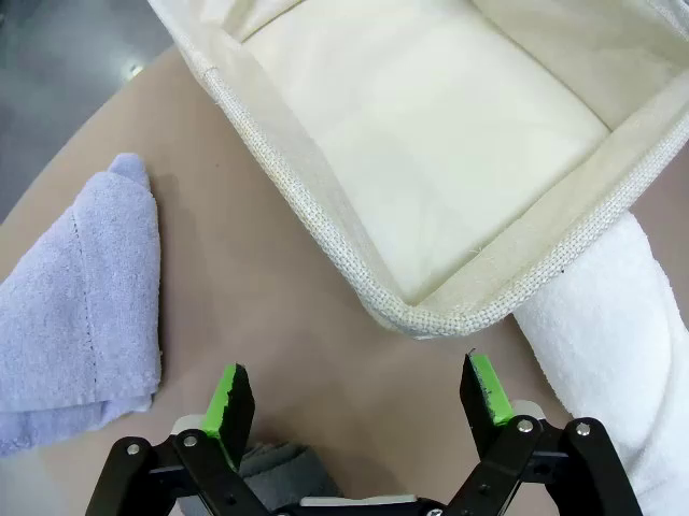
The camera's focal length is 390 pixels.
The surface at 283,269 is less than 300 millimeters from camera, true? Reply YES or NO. YES.
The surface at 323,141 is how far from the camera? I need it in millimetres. Approx. 254 millimeters.
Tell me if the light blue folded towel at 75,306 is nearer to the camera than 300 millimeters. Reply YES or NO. YES.
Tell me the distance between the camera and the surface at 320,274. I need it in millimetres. Approx. 251 millimeters.
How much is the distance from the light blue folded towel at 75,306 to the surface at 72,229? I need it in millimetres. Approx. 53 millimeters.
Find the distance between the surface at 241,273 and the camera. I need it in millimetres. Approx. 259 millimeters.
